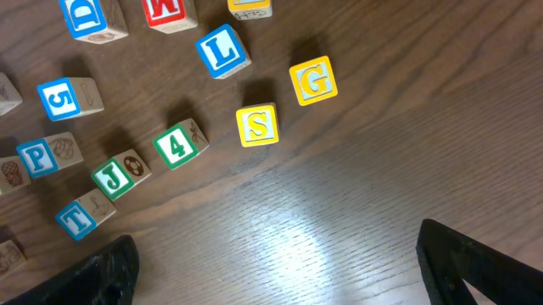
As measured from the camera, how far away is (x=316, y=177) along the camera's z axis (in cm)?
25.3

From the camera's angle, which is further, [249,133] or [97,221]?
[97,221]

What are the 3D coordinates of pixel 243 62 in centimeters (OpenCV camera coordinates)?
(-1.9, -6.6, 20.5)

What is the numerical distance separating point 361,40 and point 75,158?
0.909 feet

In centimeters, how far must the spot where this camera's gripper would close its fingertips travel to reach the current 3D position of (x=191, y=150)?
14.8

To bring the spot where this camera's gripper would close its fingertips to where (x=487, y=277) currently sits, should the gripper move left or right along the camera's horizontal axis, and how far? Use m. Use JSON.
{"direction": "right", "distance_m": 0.052}

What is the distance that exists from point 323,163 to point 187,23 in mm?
162

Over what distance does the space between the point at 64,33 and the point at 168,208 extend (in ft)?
0.60

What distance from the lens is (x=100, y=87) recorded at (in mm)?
247

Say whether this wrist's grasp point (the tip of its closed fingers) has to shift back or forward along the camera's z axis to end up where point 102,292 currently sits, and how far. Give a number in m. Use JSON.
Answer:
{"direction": "back", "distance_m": 0.018}

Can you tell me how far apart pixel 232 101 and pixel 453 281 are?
201 mm

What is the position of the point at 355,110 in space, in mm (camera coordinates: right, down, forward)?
(75, -35, 236)

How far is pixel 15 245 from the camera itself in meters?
0.29

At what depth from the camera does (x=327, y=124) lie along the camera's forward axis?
0.790ft

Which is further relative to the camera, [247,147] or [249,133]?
[247,147]

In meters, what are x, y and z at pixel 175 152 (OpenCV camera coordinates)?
(-0.077, 0.001, 0.225)

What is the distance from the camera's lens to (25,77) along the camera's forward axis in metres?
0.25

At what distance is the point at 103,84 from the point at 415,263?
33.8cm

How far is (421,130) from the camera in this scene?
236 mm

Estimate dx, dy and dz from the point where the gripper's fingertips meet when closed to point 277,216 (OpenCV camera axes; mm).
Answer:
(9, 28, 171)

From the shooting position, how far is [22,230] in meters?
0.29

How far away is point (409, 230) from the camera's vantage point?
0.26 meters

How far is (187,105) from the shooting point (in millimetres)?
246

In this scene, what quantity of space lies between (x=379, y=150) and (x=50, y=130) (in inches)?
12.15
